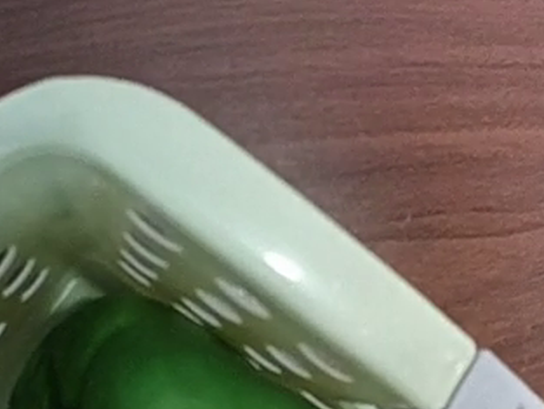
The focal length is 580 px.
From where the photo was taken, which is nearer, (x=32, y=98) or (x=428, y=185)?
(x=32, y=98)

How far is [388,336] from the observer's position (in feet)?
0.217

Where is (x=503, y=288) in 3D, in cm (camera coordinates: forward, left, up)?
(16.6, -7.0, -2.4)

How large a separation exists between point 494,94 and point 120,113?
14.7cm

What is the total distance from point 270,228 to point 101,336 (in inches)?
1.44

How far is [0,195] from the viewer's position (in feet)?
0.214

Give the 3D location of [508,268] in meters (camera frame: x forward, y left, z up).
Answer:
(0.168, -0.072, -0.018)

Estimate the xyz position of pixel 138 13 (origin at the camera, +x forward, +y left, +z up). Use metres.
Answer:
(0.152, 0.035, 0.053)

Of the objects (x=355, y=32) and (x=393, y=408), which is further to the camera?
(x=355, y=32)

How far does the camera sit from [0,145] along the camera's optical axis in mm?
59

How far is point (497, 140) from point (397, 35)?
4.4cm

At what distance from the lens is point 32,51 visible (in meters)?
0.143

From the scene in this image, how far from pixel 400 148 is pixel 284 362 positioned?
3.84 inches

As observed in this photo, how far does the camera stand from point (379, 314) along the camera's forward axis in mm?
66

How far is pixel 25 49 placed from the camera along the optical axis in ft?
0.468

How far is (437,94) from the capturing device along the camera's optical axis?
0.171 metres

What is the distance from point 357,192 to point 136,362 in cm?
9.4

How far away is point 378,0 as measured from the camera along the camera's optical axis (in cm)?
17.2

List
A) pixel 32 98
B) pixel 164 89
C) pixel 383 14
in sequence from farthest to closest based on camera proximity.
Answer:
1. pixel 383 14
2. pixel 164 89
3. pixel 32 98

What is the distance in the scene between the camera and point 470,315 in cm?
16.2

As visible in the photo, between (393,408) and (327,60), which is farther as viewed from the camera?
(327,60)

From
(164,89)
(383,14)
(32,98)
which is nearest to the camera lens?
(32,98)

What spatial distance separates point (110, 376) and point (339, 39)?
0.121 meters
